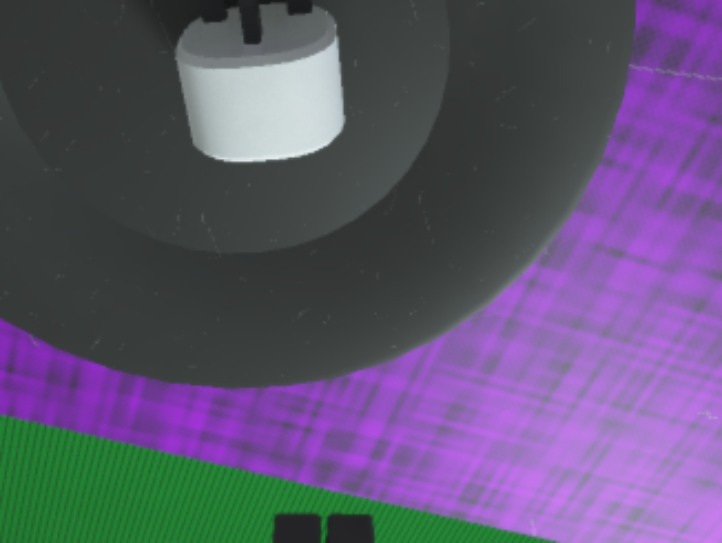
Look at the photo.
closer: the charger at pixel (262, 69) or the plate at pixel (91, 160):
The charger.
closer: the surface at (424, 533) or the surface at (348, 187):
The surface at (348, 187).
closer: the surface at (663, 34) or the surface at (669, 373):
The surface at (663, 34).
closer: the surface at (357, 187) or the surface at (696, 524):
The surface at (357, 187).
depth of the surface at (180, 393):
32.9 centimeters.
